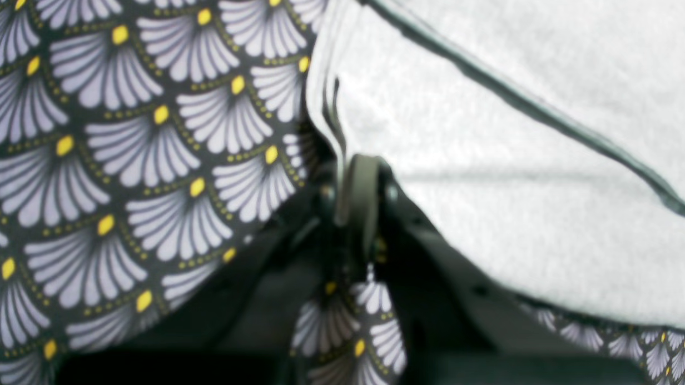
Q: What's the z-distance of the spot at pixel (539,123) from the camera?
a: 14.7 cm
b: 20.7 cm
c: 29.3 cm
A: a: 14.7 cm
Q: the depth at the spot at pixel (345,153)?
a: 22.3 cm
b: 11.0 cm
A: b: 11.0 cm
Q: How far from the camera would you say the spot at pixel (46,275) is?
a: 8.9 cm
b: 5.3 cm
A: a: 8.9 cm
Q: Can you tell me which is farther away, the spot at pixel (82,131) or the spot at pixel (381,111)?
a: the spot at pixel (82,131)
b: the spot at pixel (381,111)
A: b: the spot at pixel (381,111)
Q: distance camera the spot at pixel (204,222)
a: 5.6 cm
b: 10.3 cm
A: b: 10.3 cm
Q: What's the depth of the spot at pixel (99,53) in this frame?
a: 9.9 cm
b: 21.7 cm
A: a: 9.9 cm
